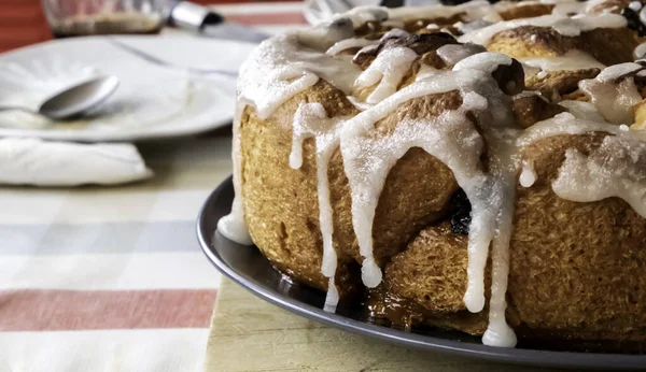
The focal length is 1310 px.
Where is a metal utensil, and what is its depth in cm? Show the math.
Position in the image: (166, 63)
Edges: (108, 40), (237, 75)
Size in pixels = sqrt((237 - 108)^2 + (75 - 40)^2) = 134 px
Actual size ≈ 9.5 cm
Distance from the camera = focal length * actual size / size in pixels = 1310 * 9.5 / 134 = 92.9 cm
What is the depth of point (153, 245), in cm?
66.6
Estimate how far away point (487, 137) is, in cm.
51.8
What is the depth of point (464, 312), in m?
0.536
